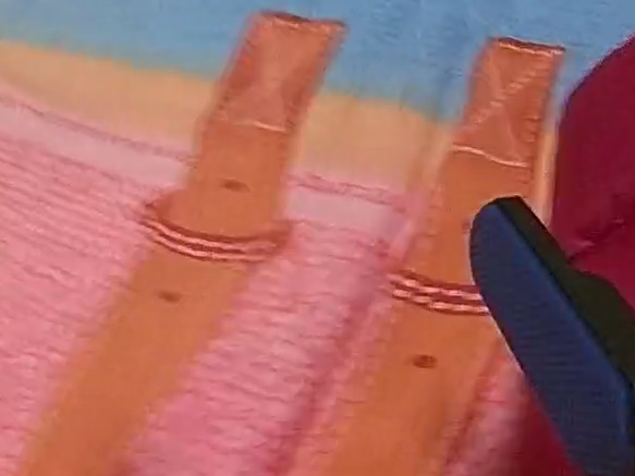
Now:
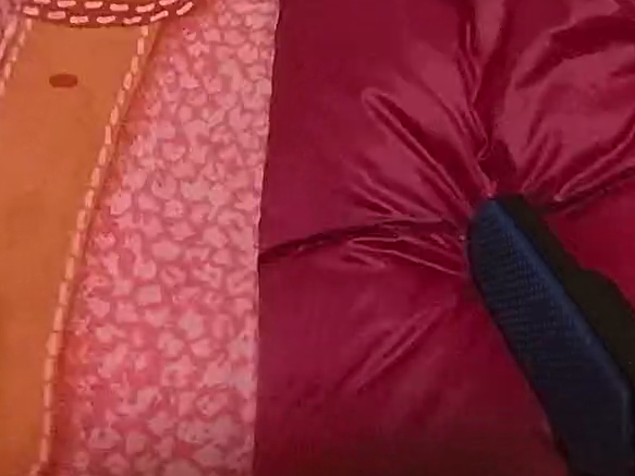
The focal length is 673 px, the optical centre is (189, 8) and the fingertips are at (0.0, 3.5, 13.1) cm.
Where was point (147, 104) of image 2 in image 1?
[490, 387]
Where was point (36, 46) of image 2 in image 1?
[403, 327]
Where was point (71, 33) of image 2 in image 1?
[433, 317]
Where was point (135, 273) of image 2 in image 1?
out of view
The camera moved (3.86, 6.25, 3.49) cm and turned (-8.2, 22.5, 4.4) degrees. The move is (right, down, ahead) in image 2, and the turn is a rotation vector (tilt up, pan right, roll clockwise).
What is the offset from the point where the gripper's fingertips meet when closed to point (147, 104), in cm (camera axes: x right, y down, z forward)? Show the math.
In image 1: (490, 387)
Lens distortion: too large to triangulate
Depth ≈ 17.6 cm
Right of the camera = (x - centre x) × depth / focal length = (147 - 189) × 17.6 / 673 = -1.1 cm
Down from the camera = (y - centre y) × depth / focal length = (104 - 8) × 17.6 / 673 = 2.5 cm
Offset = (right, down, depth) - fingertips = (-1.1, 2.5, 17.6) - (0.0, 3.5, 13.1) = (-1.1, -1.0, 4.5) cm
Between the fingers? no
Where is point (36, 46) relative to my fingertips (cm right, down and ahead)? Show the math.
In image 1: (403, 327)
Lens distortion: too large to triangulate
Depth ≈ 19.2 cm
Right of the camera = (x - centre x) × depth / focal length = (36 - 189) × 19.2 / 673 = -4.4 cm
Down from the camera = (y - centre y) × depth / focal length = (46 - 8) × 19.2 / 673 = 1.1 cm
Offset = (right, down, depth) - fingertips = (-4.4, 1.1, 19.2) - (0.0, 3.5, 13.1) = (-4.4, -2.4, 6.1) cm
Between the fingers? no
